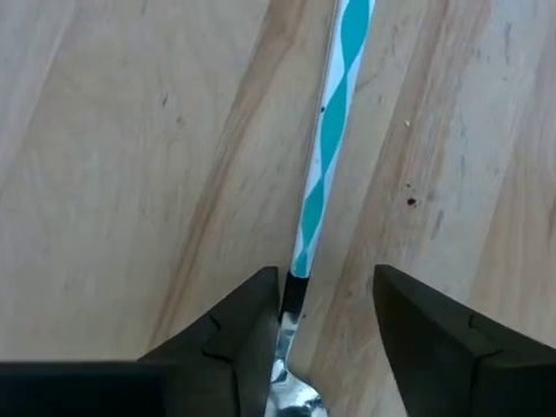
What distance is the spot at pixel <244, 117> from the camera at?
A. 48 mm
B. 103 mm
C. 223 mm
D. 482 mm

B

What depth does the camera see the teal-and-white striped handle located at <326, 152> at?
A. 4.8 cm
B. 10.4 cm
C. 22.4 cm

B

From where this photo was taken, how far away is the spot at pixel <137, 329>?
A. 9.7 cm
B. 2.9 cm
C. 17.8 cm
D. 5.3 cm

A

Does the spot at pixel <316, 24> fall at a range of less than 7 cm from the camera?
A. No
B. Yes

A

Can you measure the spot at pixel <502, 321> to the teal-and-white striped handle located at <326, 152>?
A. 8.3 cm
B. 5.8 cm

A

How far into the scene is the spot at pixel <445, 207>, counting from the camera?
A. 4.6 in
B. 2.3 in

A

